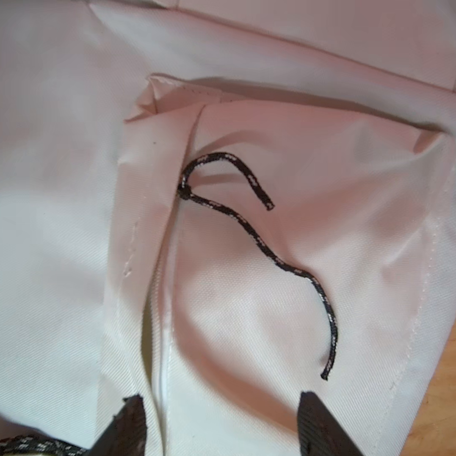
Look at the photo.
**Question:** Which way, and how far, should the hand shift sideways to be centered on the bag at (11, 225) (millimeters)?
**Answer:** 121 millimetres left

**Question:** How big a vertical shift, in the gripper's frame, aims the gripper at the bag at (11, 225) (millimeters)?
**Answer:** 23 millimetres up

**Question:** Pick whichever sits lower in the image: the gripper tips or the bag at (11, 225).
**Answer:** the gripper tips

